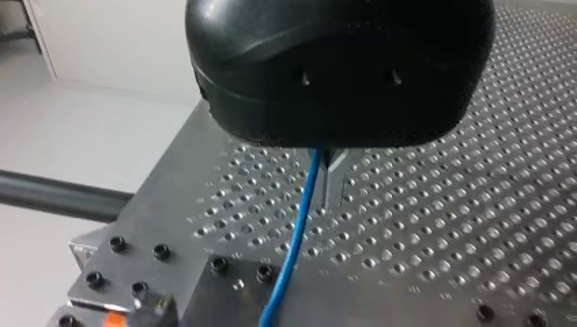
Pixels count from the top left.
d(the surface at (546, 203), the surface at (555, 282)) (centimeters)	8
depth at the surface at (354, 269) (centimeters)	28
the surface at (33, 207) depth (centimeters)	36
distant one of the surface at (555, 282), the surface at (531, 19)	surface at (531, 19)
the surface at (72, 308) compared to the surface at (546, 203), nearer	surface at (72, 308)
the surface at (12, 164) z distance from camera (centimeters)	133
distance between the surface at (531, 19) and the surface at (72, 308) (centimeters)	73
